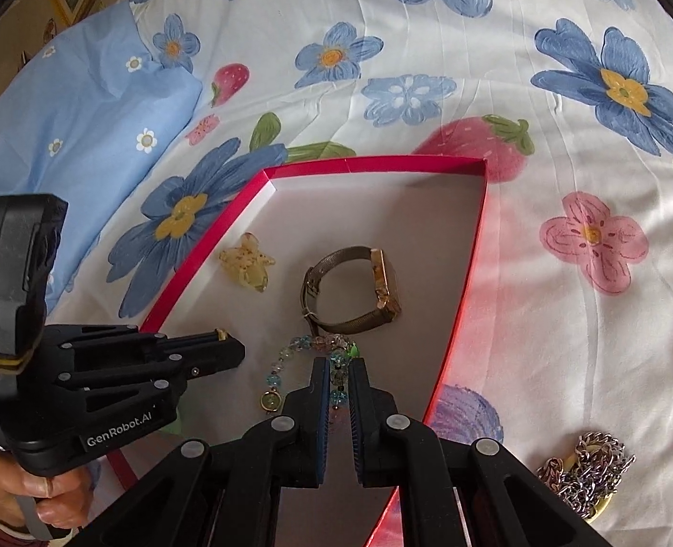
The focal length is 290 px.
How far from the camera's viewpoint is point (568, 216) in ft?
0.49

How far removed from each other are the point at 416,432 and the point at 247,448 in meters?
0.04

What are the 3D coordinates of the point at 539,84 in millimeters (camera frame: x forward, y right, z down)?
(234, 243, -232)

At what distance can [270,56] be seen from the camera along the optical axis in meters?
0.41

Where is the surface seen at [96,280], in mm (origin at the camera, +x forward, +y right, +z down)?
(326, -353, 5)

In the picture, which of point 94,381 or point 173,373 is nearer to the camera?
point 94,381

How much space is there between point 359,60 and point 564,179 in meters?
0.33

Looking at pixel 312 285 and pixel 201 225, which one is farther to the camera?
pixel 201 225

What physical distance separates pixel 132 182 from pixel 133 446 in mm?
491

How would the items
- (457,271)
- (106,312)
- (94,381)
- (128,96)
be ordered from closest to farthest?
(94,381), (457,271), (106,312), (128,96)

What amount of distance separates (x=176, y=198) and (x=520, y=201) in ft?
1.33

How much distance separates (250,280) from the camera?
8.09 inches

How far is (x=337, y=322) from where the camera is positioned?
0.17 meters

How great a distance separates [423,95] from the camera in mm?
286

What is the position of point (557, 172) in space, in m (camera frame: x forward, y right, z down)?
(0.168, 0.168, -0.080)

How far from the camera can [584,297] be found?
0.12m

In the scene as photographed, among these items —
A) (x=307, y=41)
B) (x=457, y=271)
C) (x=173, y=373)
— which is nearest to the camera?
(x=173, y=373)

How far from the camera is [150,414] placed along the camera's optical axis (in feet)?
0.30

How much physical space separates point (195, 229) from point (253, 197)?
0.08 m

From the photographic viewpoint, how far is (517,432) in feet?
0.31

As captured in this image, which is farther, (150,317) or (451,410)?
(150,317)

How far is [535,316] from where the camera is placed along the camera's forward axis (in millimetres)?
125

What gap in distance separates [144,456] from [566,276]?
0.30m
